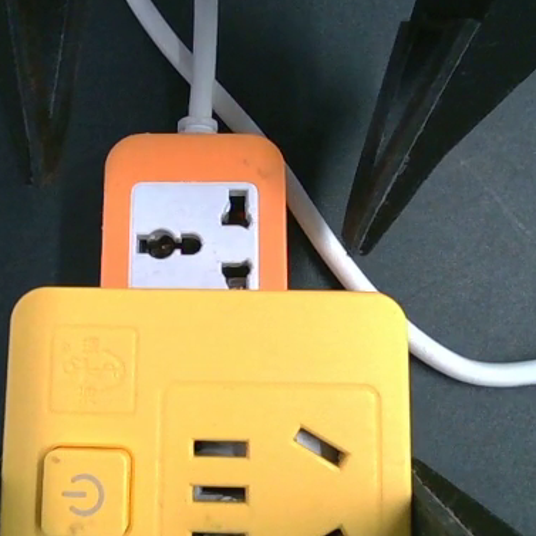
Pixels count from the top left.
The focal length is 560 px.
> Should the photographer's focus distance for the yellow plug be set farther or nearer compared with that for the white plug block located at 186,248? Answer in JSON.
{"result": "nearer"}
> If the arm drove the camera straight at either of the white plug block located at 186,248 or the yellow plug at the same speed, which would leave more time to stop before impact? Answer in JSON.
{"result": "the white plug block"}
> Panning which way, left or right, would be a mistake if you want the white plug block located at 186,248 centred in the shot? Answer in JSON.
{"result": "right"}
